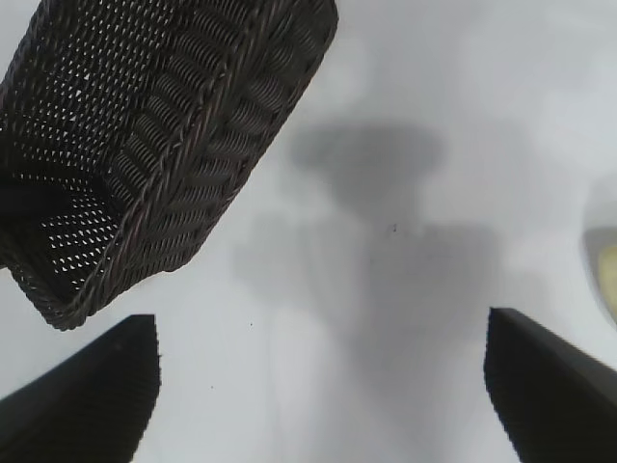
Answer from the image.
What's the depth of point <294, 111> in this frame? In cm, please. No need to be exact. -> 33
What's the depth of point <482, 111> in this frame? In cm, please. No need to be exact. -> 27
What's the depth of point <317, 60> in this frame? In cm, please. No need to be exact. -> 32
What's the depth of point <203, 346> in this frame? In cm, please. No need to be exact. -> 35
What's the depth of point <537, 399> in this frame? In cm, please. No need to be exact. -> 10
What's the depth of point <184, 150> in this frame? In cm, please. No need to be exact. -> 25
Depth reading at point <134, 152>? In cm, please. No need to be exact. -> 40
